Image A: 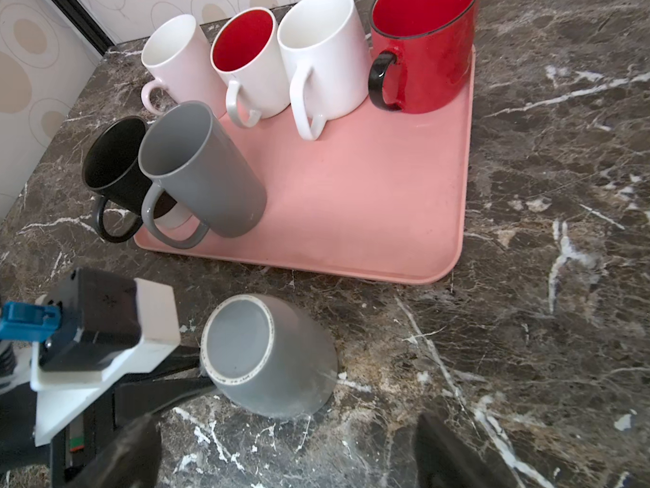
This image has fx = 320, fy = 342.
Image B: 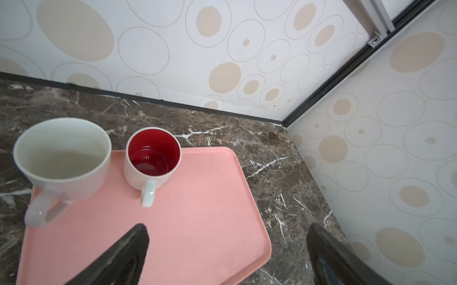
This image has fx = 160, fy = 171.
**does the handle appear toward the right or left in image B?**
Left.

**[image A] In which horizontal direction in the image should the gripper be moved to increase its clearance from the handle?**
Right.

